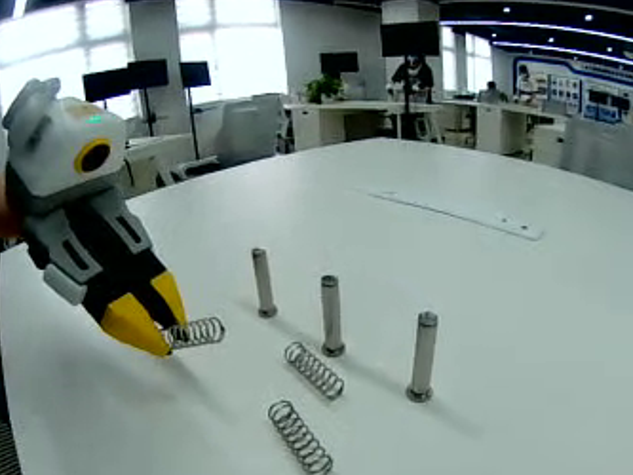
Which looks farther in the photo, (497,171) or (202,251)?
(497,171)

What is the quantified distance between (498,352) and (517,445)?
91 millimetres

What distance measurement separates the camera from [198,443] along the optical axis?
208 millimetres

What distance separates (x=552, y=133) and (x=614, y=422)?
8.811ft

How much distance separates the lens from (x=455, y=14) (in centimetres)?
594.8

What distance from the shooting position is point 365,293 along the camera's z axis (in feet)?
1.20

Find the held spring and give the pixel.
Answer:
(198, 331)

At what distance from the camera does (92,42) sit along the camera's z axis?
12.590ft

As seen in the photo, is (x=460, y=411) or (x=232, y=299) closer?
(x=460, y=411)

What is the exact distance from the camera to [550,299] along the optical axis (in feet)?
1.11

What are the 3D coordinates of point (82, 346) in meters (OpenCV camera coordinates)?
(-0.213, 0.089, 0.310)

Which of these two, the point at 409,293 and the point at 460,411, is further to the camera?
the point at 409,293

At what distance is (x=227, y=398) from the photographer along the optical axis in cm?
24.6

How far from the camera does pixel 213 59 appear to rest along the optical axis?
4.83 meters

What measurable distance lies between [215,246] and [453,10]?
23.348 feet

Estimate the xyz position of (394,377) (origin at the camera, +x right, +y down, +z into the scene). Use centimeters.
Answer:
(5.4, 9.3, 25.6)

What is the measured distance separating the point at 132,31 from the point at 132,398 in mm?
5122

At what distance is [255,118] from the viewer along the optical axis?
285.0 centimetres
